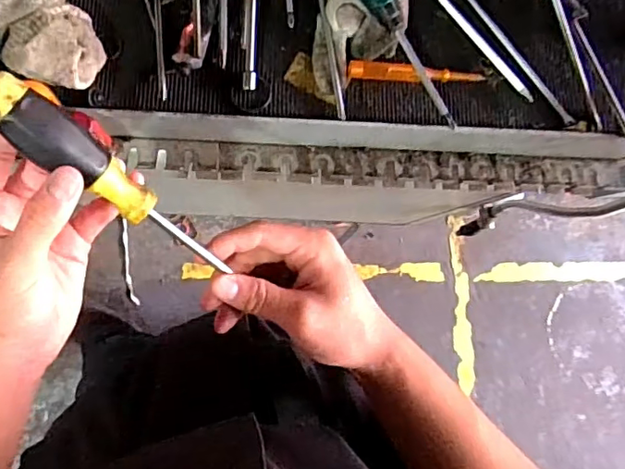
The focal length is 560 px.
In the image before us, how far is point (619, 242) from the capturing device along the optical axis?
5.169 ft

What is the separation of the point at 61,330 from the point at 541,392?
4.602 feet

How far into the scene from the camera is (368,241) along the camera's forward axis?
1.455 metres

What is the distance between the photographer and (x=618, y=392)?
1549mm

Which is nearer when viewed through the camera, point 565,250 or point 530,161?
point 530,161

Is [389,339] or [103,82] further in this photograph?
[103,82]

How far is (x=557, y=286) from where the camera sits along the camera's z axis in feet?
5.098

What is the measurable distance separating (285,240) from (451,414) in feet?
0.500

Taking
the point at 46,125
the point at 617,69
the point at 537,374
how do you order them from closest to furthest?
1. the point at 46,125
2. the point at 617,69
3. the point at 537,374

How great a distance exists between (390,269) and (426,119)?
1.019 meters

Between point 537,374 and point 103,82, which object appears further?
point 537,374

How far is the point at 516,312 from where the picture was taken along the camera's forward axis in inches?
60.28

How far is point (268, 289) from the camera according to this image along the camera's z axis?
0.357 m

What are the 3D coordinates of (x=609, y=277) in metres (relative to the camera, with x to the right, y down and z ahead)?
(0.772, 0.106, 1.573)

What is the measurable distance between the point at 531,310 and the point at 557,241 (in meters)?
0.192

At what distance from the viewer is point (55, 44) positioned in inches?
15.83

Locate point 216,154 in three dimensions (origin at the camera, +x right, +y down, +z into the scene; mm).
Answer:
(-89, -74, 508)

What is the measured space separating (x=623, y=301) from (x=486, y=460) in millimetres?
1383

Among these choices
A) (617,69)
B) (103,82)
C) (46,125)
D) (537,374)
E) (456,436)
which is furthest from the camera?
(537,374)

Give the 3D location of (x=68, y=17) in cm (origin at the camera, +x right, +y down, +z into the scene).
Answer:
(-19.1, -17.0, 41.2)

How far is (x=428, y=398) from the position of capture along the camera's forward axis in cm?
37.7

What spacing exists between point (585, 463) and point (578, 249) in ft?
1.722

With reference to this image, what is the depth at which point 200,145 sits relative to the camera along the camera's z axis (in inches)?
20.00
